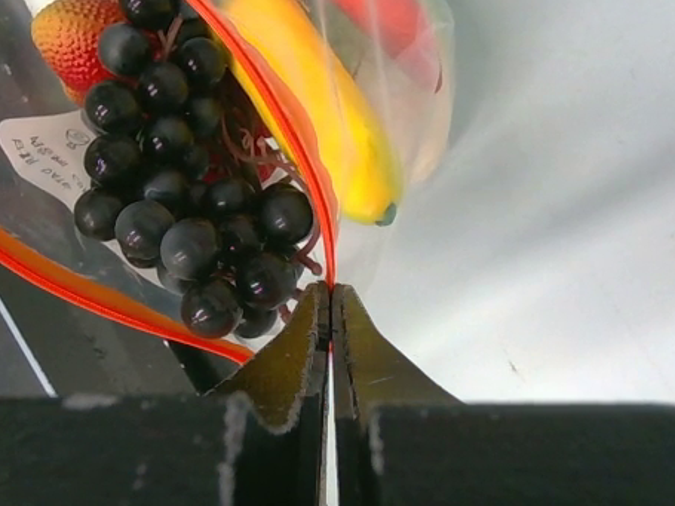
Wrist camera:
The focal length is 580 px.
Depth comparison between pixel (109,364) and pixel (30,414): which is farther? Pixel (109,364)
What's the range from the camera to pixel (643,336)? 0.341 m
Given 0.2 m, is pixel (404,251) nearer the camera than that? No
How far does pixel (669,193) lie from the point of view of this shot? 0.323 m
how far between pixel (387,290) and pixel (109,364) 0.232 m
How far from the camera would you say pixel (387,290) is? 0.382 m
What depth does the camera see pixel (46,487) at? 0.033 m
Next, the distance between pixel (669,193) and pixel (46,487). 0.356 m
